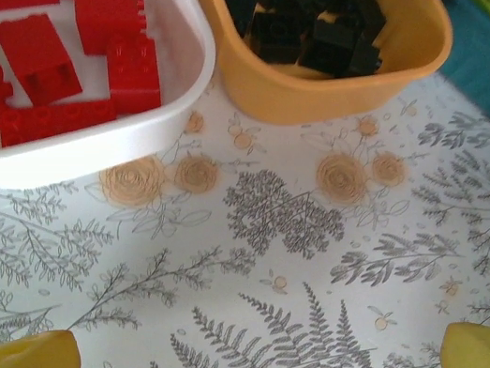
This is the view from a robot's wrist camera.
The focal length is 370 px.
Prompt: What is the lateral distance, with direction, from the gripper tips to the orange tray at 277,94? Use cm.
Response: right by 1.3

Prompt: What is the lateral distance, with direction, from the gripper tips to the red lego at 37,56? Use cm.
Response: left by 12.7

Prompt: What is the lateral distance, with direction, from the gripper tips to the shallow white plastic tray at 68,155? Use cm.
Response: left by 9.4

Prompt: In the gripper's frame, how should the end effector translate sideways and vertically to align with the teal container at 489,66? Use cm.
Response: right by 18.4, up by 5.1

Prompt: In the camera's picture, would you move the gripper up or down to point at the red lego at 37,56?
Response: up

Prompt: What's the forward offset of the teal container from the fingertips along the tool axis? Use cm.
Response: 23.7

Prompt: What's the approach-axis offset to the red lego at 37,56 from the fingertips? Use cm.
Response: 15.7

